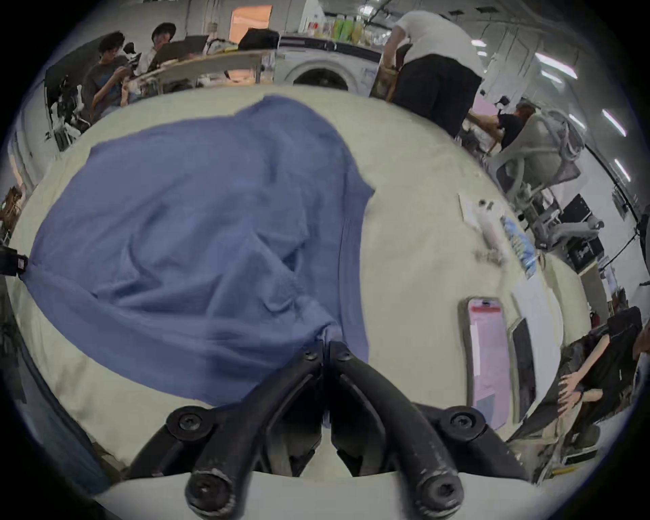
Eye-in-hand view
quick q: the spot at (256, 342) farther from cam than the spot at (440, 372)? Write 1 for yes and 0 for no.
0
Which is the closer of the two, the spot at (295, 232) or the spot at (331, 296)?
The spot at (331, 296) sits closer.
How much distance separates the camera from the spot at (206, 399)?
0.088 meters, roughly.
